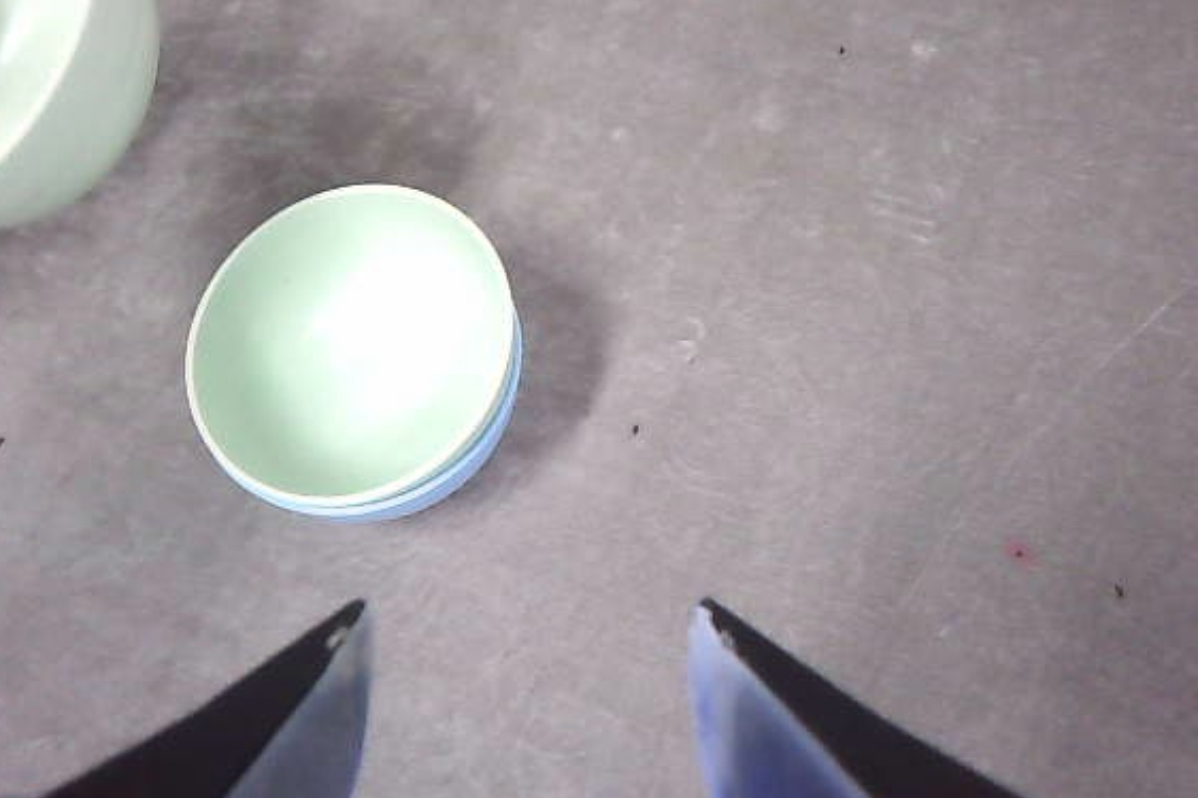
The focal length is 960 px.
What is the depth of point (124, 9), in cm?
32.9
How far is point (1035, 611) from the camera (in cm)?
36.8
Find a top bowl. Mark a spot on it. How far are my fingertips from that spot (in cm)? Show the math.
Where the fingertips would meet: pixel (533, 624), depth ≈ 13.4 cm
Top bowl: pixel (350, 347), depth ≈ 43.9 cm
Ahead = object depth - fingertip depth = 43.9 - 13.4 = 30.5 cm
Right of the fingertips ≈ -8.4 cm
Down from the fingertips ≈ -6.8 cm
Distance = √(ahead² + right² + down²) = √(30.5² + (-8.4)² + (-6.8)²) = 32.4 cm
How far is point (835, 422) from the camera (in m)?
0.409
